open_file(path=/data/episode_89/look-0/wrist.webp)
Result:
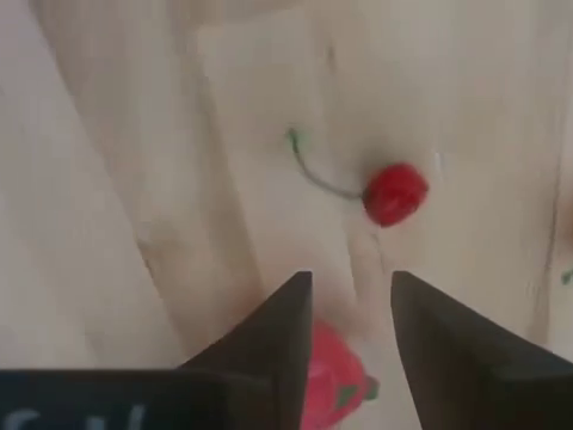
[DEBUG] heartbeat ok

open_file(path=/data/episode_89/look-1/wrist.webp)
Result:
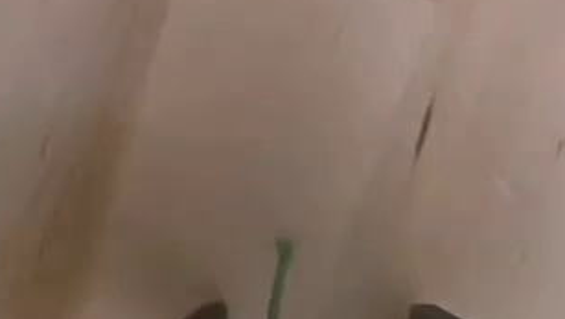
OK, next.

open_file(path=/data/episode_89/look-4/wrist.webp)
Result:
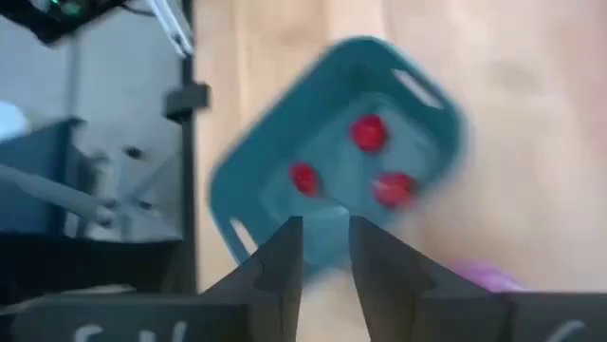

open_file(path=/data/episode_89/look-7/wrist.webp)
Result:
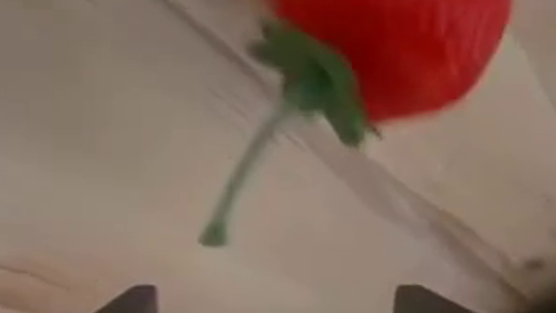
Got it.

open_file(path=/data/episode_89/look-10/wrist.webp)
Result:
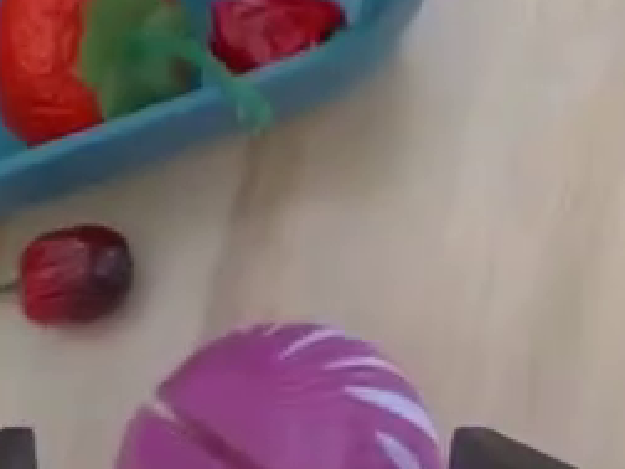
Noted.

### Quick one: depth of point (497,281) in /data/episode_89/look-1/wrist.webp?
4.3in

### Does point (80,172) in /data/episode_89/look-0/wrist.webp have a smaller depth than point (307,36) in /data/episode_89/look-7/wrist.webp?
No

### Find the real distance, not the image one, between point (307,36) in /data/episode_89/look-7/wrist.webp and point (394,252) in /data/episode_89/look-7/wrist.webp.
5.3in

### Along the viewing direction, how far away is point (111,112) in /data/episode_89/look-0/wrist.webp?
6.0in

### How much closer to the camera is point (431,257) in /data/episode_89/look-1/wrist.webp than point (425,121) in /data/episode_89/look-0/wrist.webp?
1.6in

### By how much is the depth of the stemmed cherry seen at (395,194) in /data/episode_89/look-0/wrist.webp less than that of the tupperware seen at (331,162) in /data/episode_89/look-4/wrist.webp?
3.7in

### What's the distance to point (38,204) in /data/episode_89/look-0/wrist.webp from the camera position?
6.7in

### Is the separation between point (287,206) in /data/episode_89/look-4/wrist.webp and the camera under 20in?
Yes

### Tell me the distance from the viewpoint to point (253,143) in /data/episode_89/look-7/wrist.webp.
5.8in

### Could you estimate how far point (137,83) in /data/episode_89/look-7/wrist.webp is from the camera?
4.8in

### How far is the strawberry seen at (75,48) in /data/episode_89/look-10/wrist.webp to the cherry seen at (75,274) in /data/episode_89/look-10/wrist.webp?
1.6in

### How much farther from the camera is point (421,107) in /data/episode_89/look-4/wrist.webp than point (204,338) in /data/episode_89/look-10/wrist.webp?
1.2in

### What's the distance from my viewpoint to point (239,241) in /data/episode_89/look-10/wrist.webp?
6.6in

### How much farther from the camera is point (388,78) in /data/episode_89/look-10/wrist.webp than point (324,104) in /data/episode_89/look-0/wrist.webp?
1.3in

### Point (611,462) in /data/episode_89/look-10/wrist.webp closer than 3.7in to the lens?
No

